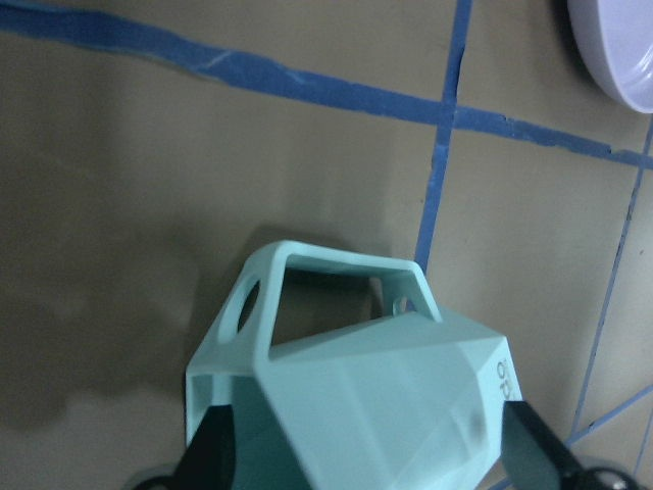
is the camera less than 10 inches away from the point at (421, 39)
Reply YES or NO. -> YES
is the camera less than 2 inches away from the point at (74, 173)
Reply YES or NO. -> NO
is the camera less than 3 inches away from the point at (297, 317)
Reply YES or NO. -> NO
